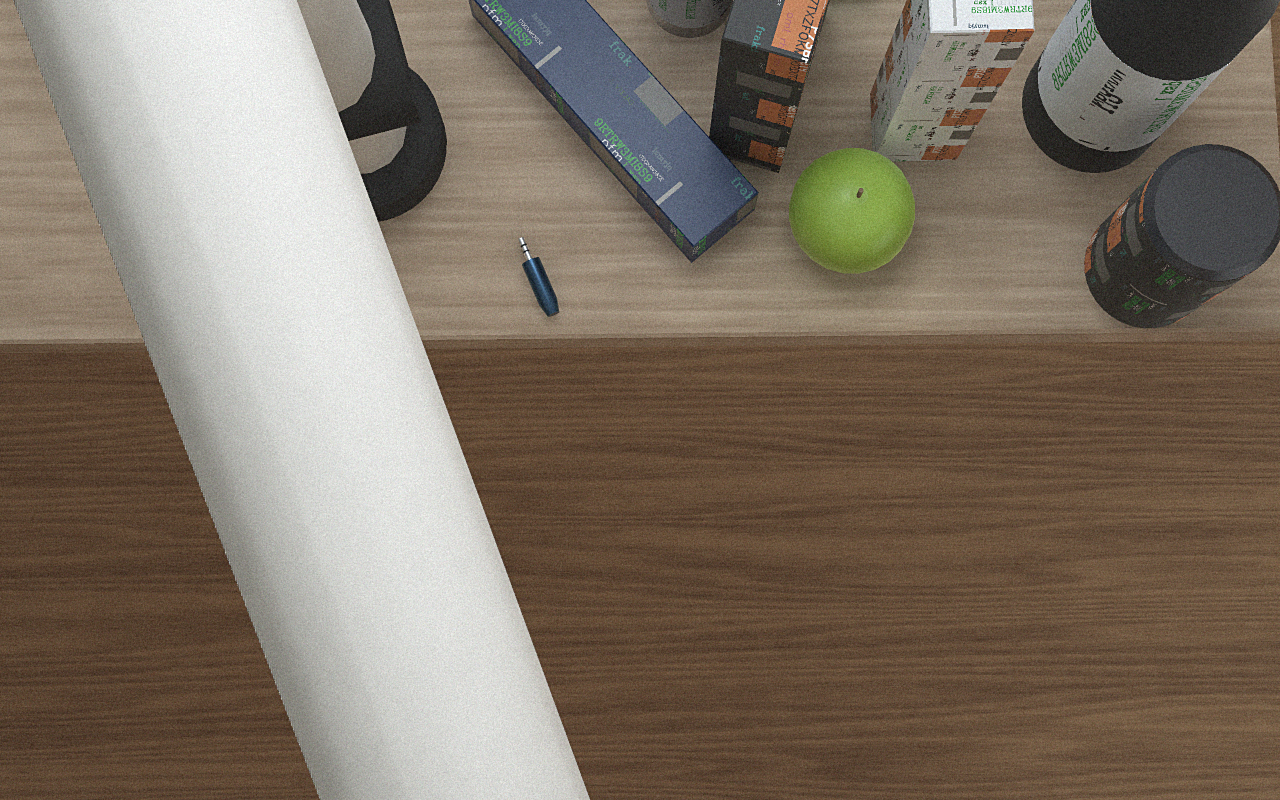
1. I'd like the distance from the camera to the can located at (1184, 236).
Roughly 0.84 meters.
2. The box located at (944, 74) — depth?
Approximately 0.83 meters.
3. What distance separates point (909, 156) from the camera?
Point (909, 156) sits about 0.96 meters away.
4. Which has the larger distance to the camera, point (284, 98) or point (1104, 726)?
It would be point (1104, 726).
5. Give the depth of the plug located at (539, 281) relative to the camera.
Looks like 0.95 meters.
